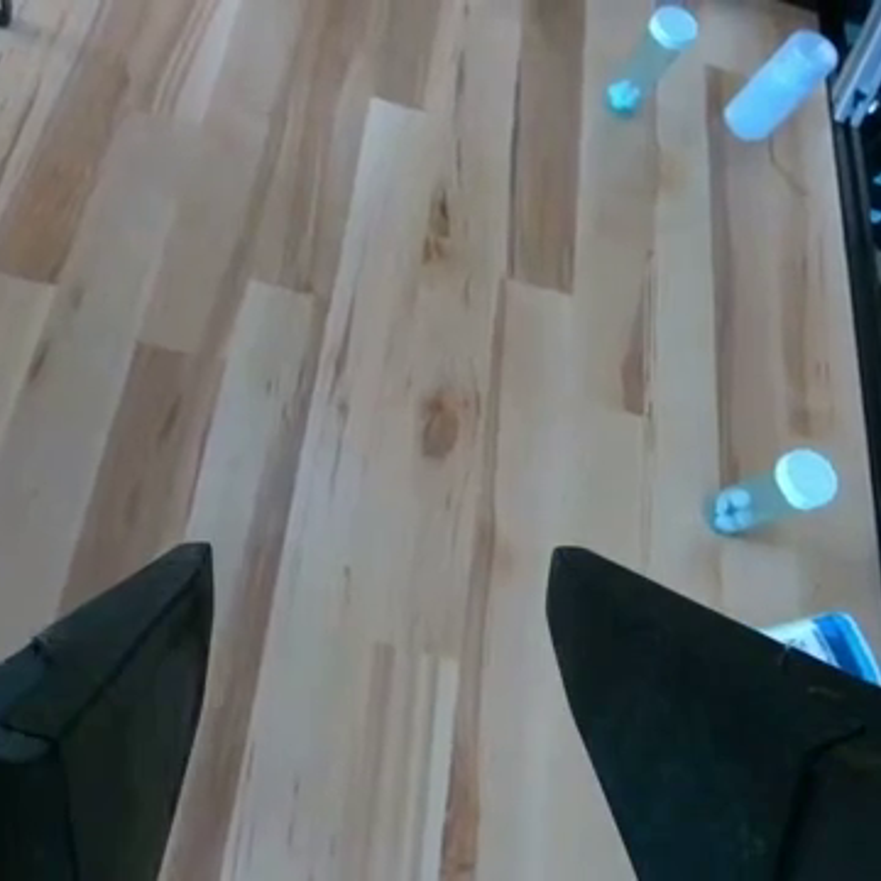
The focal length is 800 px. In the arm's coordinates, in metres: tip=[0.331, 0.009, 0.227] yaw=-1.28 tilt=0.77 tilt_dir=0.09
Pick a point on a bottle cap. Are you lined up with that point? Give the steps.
Bottle cap: pixel (803, 473)
Spot straight below the gripper: (239, 717)
Gap right in the picture ≈ 0.244 m
Gap up in the picture ≈ 0.102 m
Picture right, in the arm's axes = (cos(yaw), sin(yaw)) = (cos(-1.28), sin(-1.28)) = (0.287, -0.958)
Picture up, in the arm's axes = (-sin(yaw), cos(yaw)) = (0.958, 0.287)
Move = gap right · picture right + gap up · picture up = 0.244 · (0.287, -0.958) + 0.102 · (0.958, 0.287) = (0.168, -0.204) m
Goal = tip + move = (0.331, 0.009) + (0.168, -0.204) = (0.499, -0.195) m
Length of the move = √(0.168² + (-0.204)²) = 0.264 m
Lined up (within 0.02 m)? 0.264 ≥ 0.02, so no
